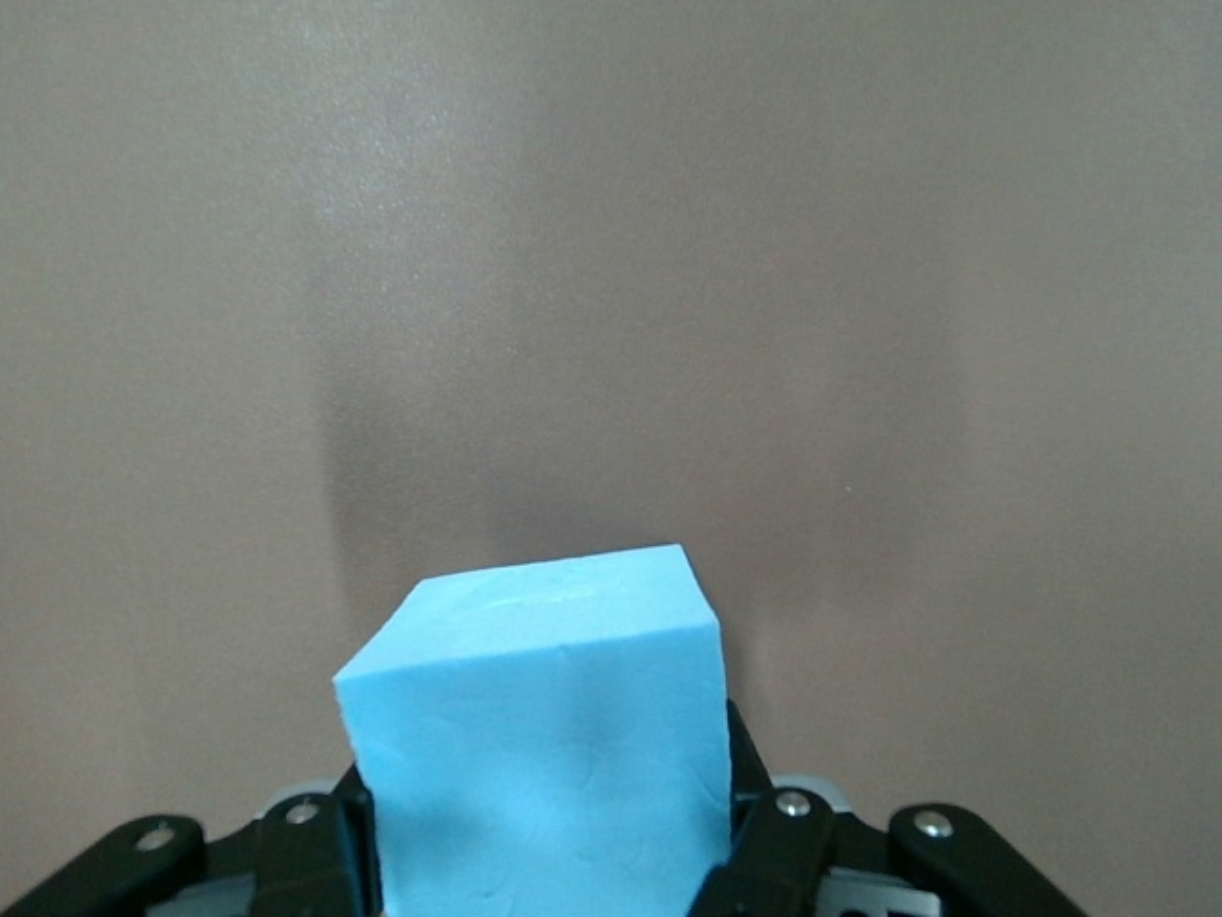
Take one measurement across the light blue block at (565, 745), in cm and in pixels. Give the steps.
Physical size ≈ 5.6 cm
Opposite edges: (362, 772), (725, 724)
Size in the image = √((725 - 362)² + (772 - 724)²) = 366 px
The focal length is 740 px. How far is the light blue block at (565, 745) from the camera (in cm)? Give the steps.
Depth = focal length · physical size / size in the image = 740 · 5.6 / 366 = 11.3 cm
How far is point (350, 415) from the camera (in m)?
0.170
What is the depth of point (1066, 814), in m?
0.186
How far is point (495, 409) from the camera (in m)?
0.171
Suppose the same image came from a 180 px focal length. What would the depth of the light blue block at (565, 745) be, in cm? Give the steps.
Depth = focal length · physical size / size in the image = 180 · 5.6 / 366 = 2.8 cm
